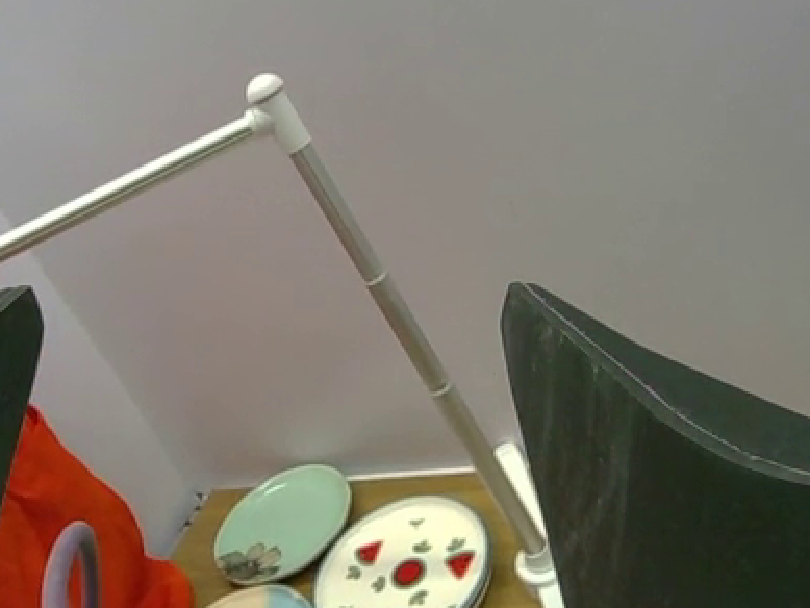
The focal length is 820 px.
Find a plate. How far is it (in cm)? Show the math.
Location: (282, 525)
Edge pixels: (219, 568), (347, 482)
Span in pixels = sqrt((347 - 219)^2 + (568 - 482)^2) = 154 px
Real span: about 19.5 cm
Distance from the camera = focal length * real span / span in pixels = 820 * 19.5 / 154 = 103.8 cm
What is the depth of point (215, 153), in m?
0.650
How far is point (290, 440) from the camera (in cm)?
111.9
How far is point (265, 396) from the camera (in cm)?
109.8
